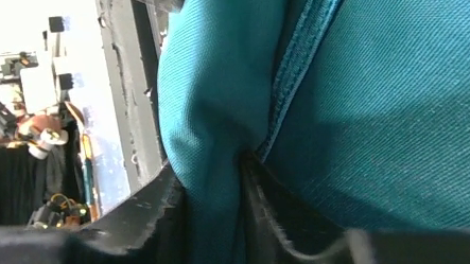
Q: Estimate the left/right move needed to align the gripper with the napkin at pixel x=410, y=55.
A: right: 4.0 centimeters
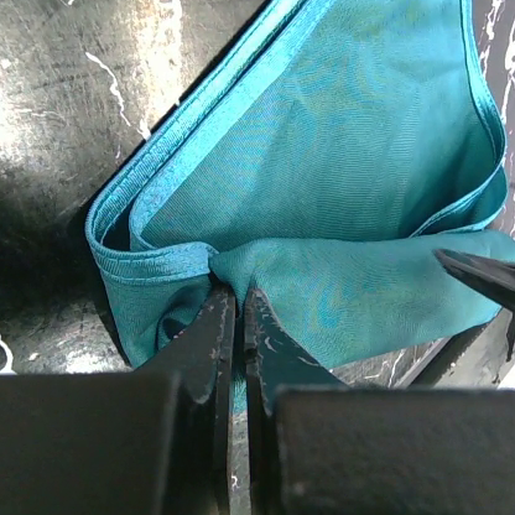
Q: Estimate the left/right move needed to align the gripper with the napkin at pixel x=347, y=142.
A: right: 3.9 centimeters
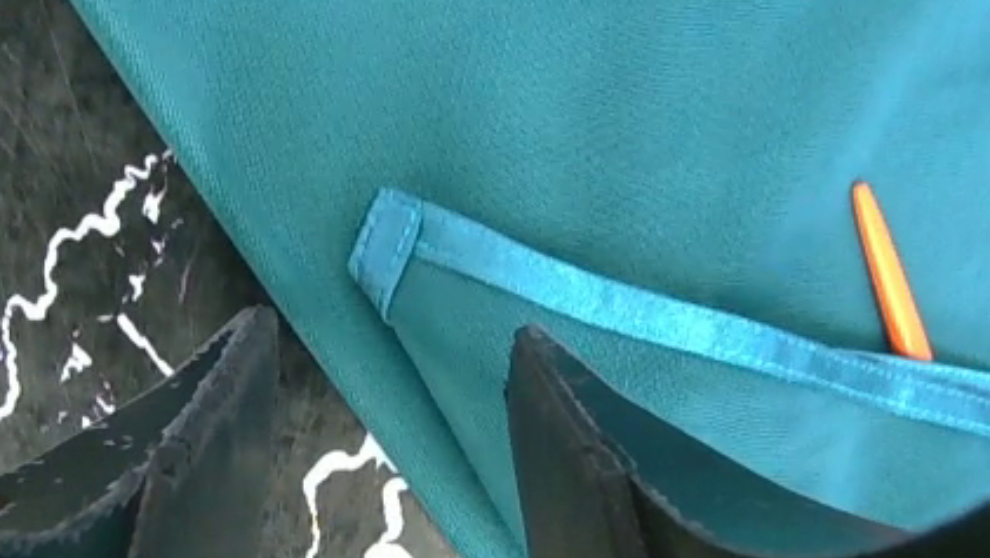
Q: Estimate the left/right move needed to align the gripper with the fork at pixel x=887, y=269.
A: right: 10.9 centimeters
